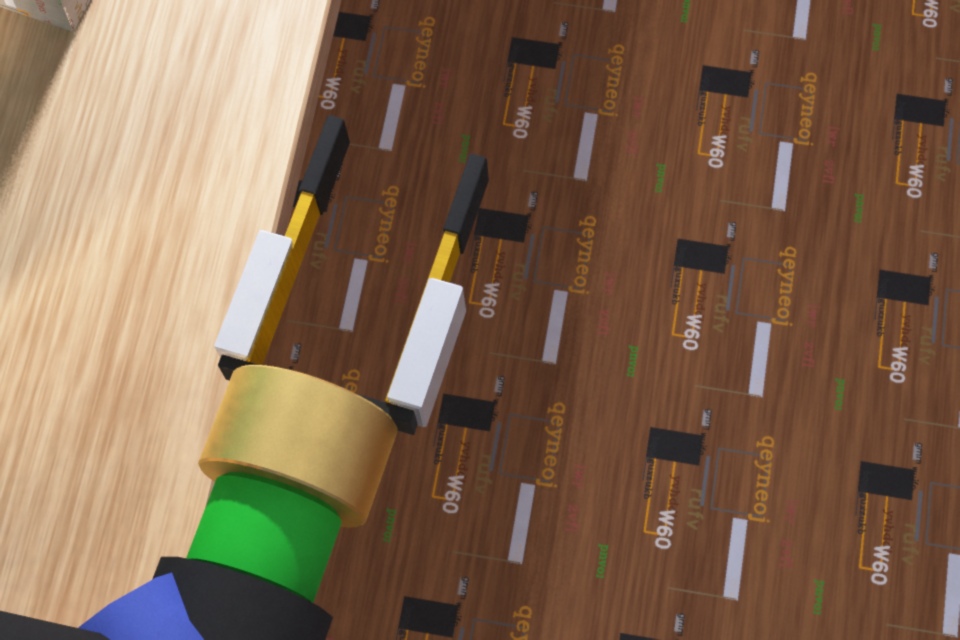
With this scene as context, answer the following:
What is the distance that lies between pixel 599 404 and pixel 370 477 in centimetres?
110.7

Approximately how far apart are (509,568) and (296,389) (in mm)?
1070

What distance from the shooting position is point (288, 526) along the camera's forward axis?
0.737 m

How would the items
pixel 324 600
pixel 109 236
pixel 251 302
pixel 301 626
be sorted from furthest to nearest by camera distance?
pixel 324 600
pixel 109 236
pixel 251 302
pixel 301 626

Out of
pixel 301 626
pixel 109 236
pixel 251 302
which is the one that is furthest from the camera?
pixel 109 236

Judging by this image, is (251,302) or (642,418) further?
(642,418)

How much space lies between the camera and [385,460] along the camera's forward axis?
771 millimetres

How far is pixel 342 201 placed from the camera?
194.2 centimetres

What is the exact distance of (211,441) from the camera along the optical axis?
75.5cm

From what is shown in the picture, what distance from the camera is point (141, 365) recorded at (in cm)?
87.8

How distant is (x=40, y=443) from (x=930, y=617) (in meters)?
1.142

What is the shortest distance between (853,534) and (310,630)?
1.161m

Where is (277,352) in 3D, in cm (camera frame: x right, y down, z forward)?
(-21.4, 3.4, 187.5)

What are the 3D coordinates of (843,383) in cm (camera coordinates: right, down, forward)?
(38.1, 6.7, 185.8)

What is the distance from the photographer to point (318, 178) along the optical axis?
2.648 ft

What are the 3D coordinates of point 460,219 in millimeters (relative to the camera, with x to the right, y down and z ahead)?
(-9, -45, 797)

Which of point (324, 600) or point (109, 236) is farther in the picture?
point (324, 600)

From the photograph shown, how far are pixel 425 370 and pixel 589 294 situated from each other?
113.8 cm

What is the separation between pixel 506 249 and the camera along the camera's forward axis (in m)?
1.919

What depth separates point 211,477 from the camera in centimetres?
78.1

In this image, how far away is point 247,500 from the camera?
73.9cm

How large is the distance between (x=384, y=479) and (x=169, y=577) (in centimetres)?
110.0

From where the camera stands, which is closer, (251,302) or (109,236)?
(251,302)
